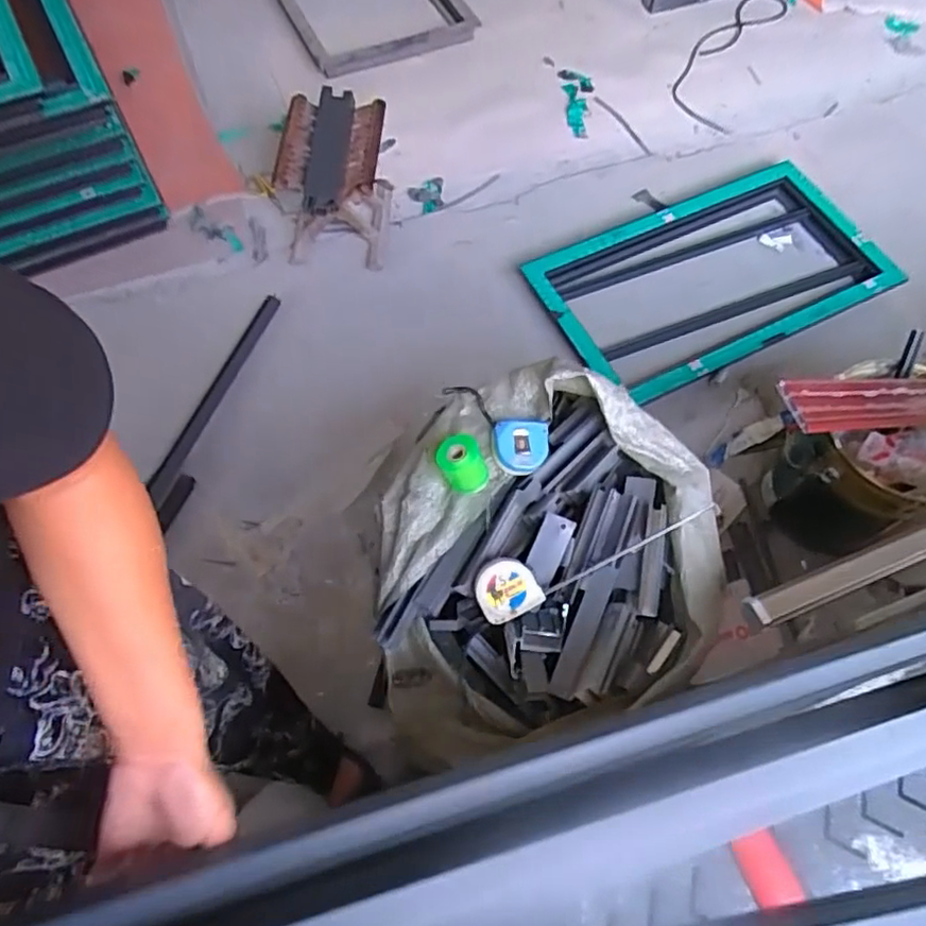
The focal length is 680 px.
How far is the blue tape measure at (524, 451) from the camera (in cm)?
84.7
